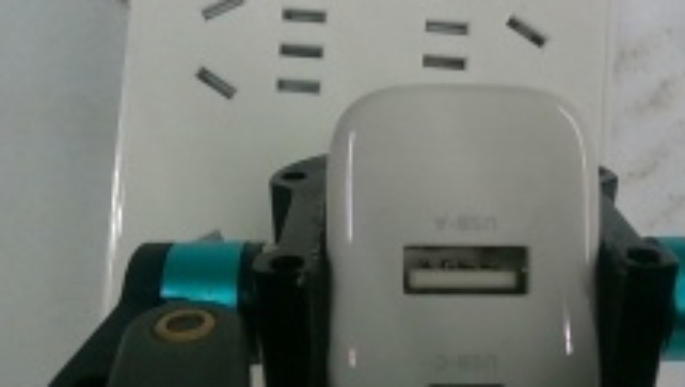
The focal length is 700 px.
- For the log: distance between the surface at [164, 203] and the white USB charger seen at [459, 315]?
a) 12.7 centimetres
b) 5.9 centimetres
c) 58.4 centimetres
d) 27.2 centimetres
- b) 5.9 centimetres
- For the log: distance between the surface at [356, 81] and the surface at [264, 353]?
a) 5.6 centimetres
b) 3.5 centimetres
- a) 5.6 centimetres
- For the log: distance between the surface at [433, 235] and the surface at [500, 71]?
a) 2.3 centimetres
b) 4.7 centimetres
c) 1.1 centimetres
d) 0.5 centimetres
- b) 4.7 centimetres
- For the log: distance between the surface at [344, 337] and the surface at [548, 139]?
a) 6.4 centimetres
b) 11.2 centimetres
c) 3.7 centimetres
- c) 3.7 centimetres
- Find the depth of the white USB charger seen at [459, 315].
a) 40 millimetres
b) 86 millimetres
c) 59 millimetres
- b) 86 millimetres
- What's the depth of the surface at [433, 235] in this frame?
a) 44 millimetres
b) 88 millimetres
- b) 88 millimetres
